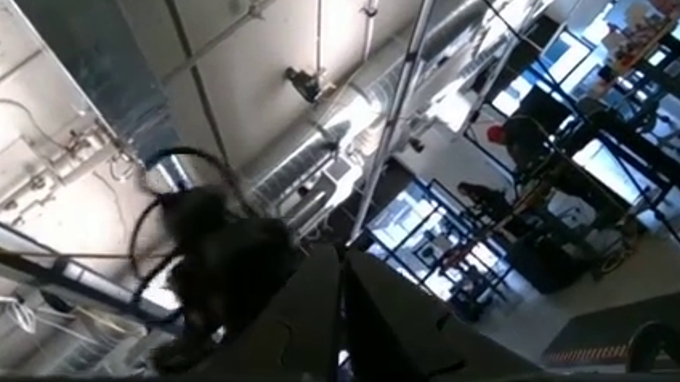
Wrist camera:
What depth does the camera see point (368, 272) at? Tell me briefly.
About 0.1 m.
Check whether point (345, 215) lies at a greater depth than point (374, 15).
yes
At what distance from the camera does point (347, 76) appear? Tell me briefly.
It's about 4.7 m away.
